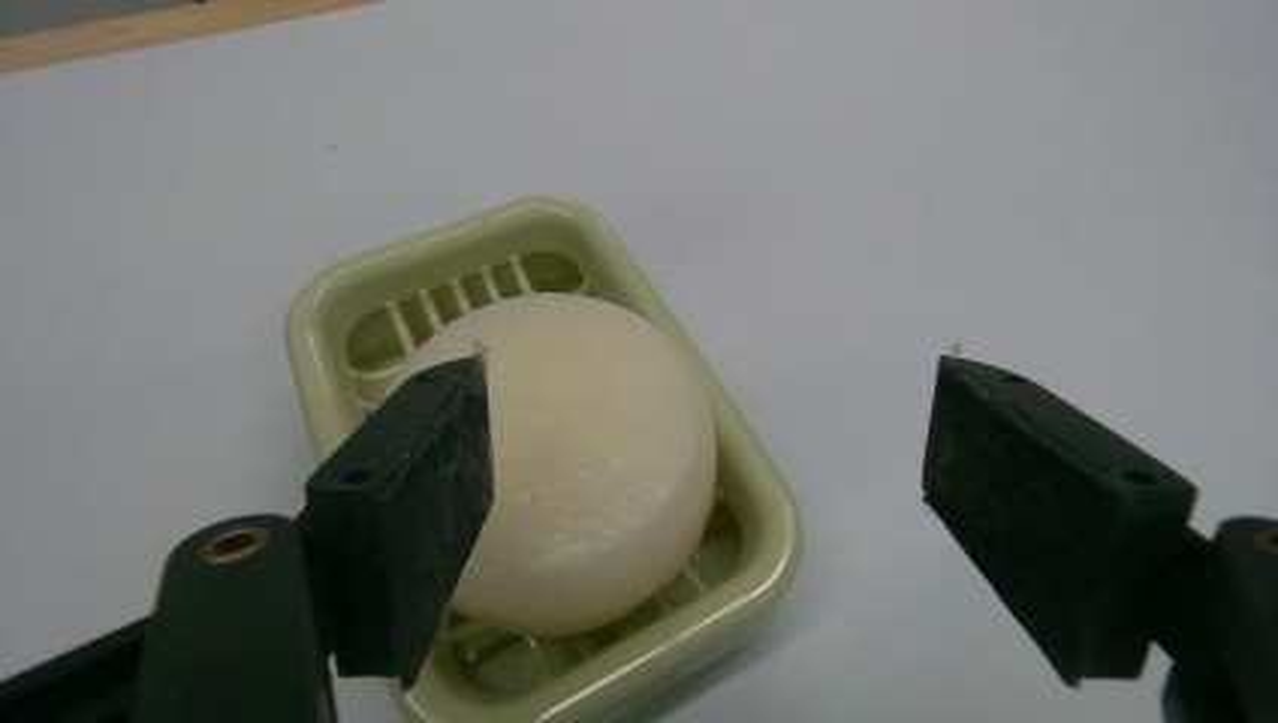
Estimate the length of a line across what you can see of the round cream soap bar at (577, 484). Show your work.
Actual span ≈ 7.3 cm
Edges: (535, 296), (608, 622)
Apparent span = √((608 − 535)² + (622 − 296)²) = 334 px
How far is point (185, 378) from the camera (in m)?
0.18
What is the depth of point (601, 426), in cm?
13.2
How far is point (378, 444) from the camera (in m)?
0.07
